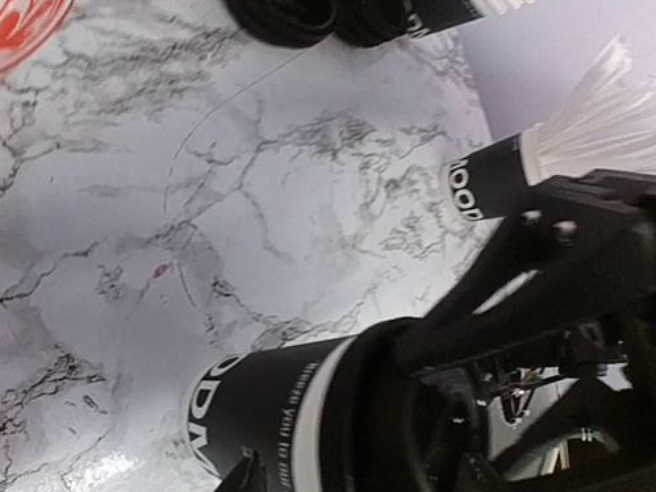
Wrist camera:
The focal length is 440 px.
(1) Which one is less deep in the scene, point (535, 78) or point (359, 434)?
Solution: point (359, 434)
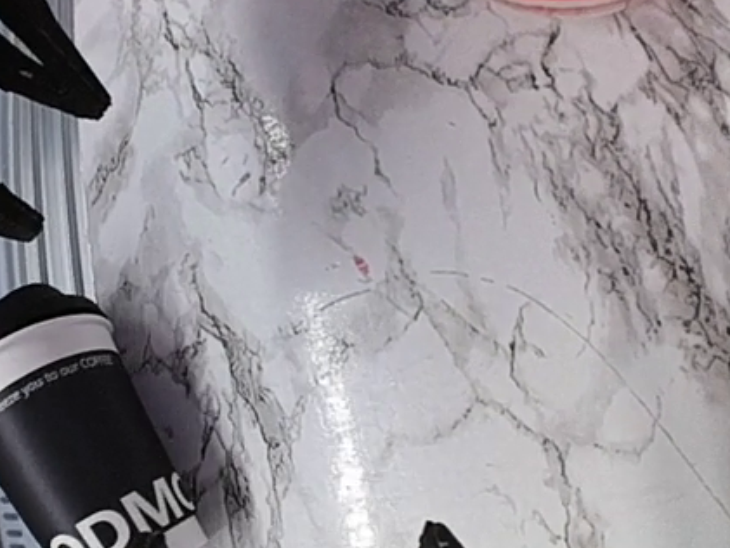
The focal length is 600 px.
(2) Which one is less deep in the scene, point (359, 425) or point (165, 321)?
Solution: point (359, 425)
